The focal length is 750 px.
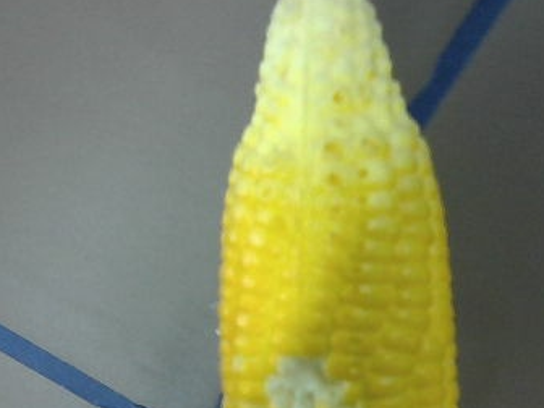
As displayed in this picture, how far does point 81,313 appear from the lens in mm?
281

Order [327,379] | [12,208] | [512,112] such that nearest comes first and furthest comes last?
[327,379]
[512,112]
[12,208]

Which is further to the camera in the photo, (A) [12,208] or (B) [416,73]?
(A) [12,208]

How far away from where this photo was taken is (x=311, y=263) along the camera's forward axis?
121 mm

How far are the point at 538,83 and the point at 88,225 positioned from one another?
16.6 centimetres

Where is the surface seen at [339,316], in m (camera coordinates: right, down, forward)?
(0.011, 0.018, 0.120)

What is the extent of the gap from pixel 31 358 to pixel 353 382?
198 millimetres

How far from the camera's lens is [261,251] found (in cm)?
12.4

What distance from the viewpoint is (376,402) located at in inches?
4.77

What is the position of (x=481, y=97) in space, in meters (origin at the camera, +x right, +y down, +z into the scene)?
(0.071, -0.036, 0.257)

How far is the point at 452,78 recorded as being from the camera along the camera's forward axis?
25.7cm

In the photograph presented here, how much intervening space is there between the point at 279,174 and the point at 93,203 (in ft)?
0.549

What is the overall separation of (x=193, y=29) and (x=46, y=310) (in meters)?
0.117

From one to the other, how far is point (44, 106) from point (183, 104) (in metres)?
0.050

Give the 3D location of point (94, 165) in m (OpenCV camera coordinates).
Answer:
(-0.064, -0.014, 0.275)

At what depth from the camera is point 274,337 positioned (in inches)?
4.81

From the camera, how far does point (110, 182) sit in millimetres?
275

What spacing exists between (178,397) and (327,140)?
186mm

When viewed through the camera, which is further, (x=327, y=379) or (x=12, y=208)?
(x=12, y=208)

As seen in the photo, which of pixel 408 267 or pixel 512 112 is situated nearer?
pixel 408 267

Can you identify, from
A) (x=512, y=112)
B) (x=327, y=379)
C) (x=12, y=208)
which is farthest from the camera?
(x=12, y=208)

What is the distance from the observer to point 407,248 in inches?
4.80

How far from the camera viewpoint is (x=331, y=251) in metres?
0.120
